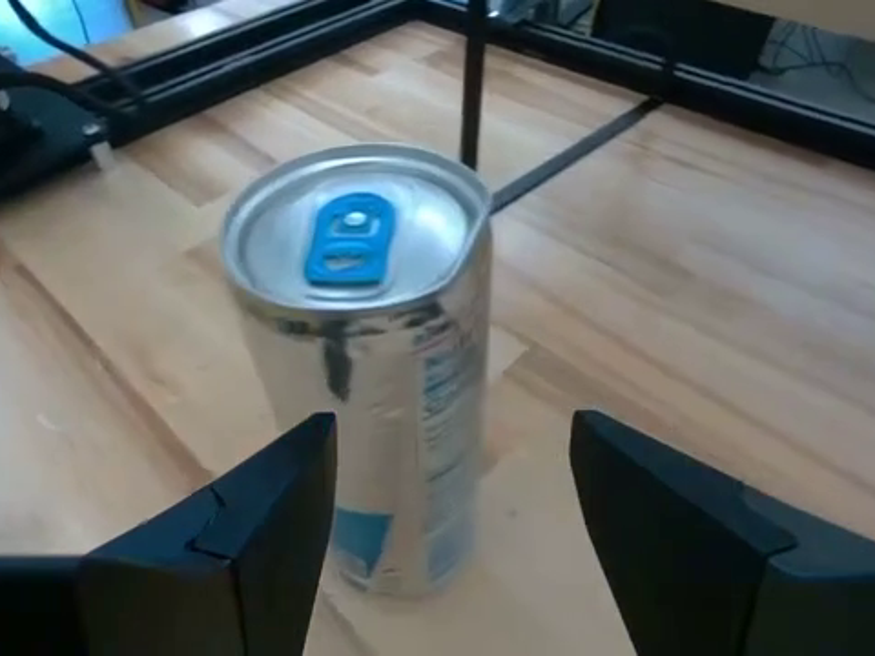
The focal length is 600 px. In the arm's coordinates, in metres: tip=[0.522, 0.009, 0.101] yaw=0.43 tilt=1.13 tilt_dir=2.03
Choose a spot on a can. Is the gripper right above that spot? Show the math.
Can: pixel (356, 248)
Where the gripper would land: (462, 631)
Gap right in the picture ≈ -0.016 m
Gap up in the picture ≈ 0.022 m
Picture right, in the arm's axes = (cos(yaw), sin(yaw)) = (cos(0.43), sin(0.43)) = (0.909, 0.417)
Picture up, in the arm's axes = (-sin(yaw), cos(yaw)) = (-0.417, 0.909)
Move = gap right × picture right + gap up × picture up = -0.016 × (0.909, 0.417) + 0.022 × (-0.417, 0.909) = (-0.024, 0.013) m
New position = tip + move = (0.522, 0.009) + (-0.024, 0.013) = (0.498, 0.022) m
Distance to move = √((-0.024)² + 0.013²) = 0.027 m
Lined up (within 0.02 m)? 0.027 ≥ 0.02, so no
